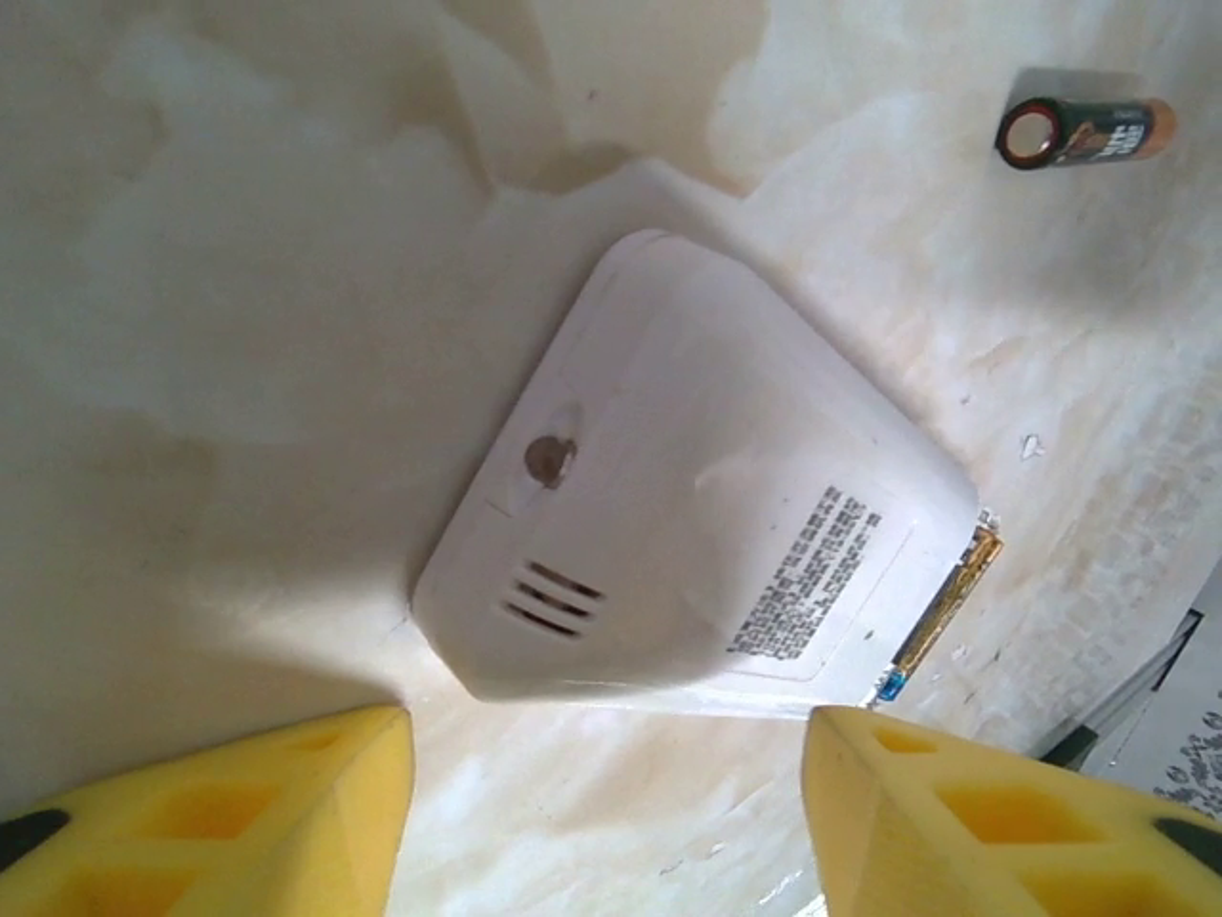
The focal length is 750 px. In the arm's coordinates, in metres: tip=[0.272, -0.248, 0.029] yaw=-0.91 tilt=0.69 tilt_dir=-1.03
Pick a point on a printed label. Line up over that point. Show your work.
Printed label: at (812, 574)
Spot straight below the gripper: (535, 668)
Error right in the picture ≈ 0.033 m
Error up in the picture ≈ 0.012 m
Picture right, in the arm's axes = (cos(yaw), sin(yaw)) = (cos(-0.91), sin(-0.91)) = (0.614, -0.790)
Picture up, in the arm's axes = (-sin(yaw), cos(yaw)) = (0.790, 0.614)
Move = error right × picture right + error up × picture up = 0.033 × (0.614, -0.790) + 0.012 × (0.790, 0.614) = (0.030, -0.019) m
Target = tip + move = (0.272, -0.248) + (0.030, -0.019) = (0.302, -0.267) m
Length of the move = √(0.030² + (-0.019)²) = 0.036 m
Lined up before moving (within 0.02 m)? 0.036 ≥ 0.02, so no
